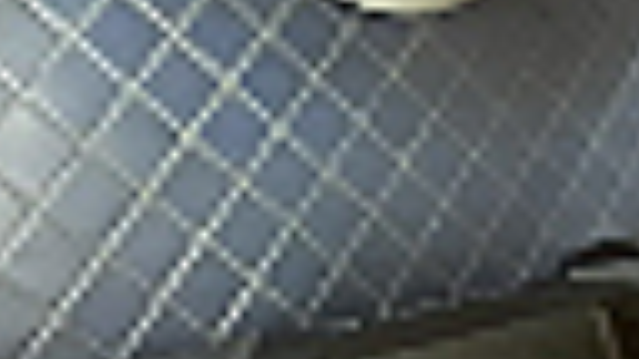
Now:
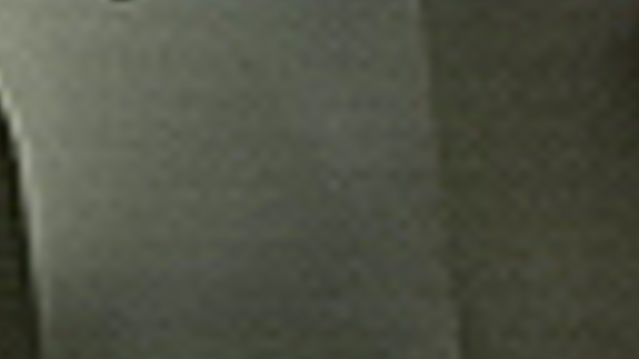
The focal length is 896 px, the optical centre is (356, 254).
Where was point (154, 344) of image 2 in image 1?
out of view
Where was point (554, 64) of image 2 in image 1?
out of view
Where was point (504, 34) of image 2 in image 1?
out of view
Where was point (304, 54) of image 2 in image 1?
out of view
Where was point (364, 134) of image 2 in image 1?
out of view
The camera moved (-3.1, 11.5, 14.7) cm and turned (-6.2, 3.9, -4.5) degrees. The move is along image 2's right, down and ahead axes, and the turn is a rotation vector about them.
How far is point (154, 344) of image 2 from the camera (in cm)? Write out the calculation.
In image 1: out of view, so can't triangulate
Depth: about 22.0 cm
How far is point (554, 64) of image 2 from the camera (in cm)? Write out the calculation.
In image 1: out of view, so can't triangulate
Depth: about 35.8 cm
